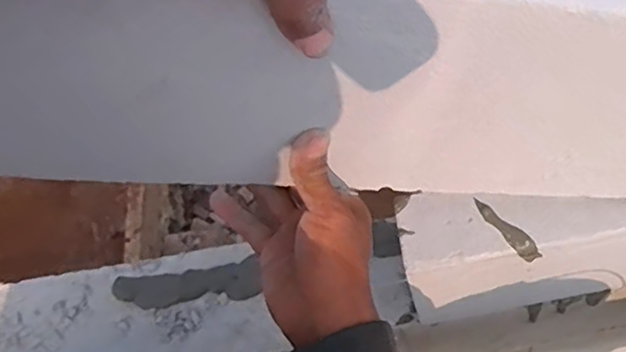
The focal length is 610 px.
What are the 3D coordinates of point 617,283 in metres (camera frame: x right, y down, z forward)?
(0.344, 0.122, 0.637)

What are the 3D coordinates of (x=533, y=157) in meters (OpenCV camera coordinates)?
(0.155, -0.013, 0.406)

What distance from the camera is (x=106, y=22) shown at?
11.69 inches

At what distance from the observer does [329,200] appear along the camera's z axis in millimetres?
372

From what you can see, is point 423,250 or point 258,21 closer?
point 258,21

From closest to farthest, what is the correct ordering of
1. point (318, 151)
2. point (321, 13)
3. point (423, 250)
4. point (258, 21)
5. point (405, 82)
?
point (321, 13)
point (258, 21)
point (405, 82)
point (318, 151)
point (423, 250)

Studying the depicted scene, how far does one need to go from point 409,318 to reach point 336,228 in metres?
0.369

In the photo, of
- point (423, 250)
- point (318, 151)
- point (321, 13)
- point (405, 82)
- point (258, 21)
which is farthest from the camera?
point (423, 250)

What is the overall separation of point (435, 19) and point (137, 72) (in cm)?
15.5

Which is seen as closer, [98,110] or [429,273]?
[98,110]

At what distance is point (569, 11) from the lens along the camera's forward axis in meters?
0.281

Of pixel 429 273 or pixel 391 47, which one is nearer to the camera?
pixel 391 47

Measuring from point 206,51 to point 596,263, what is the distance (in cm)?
43.6

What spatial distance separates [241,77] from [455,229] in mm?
274

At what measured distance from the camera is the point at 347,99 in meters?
0.346

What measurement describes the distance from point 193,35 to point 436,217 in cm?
30.4

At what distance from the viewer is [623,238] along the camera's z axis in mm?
510

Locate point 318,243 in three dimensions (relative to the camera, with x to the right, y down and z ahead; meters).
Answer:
(0.005, 0.040, 0.368)

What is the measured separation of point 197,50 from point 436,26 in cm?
11.9

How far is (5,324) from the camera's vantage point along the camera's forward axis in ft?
2.679

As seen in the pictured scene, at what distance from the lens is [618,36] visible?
11.63 inches

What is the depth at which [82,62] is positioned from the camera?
1.076 feet

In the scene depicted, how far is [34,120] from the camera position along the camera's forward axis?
0.373 meters
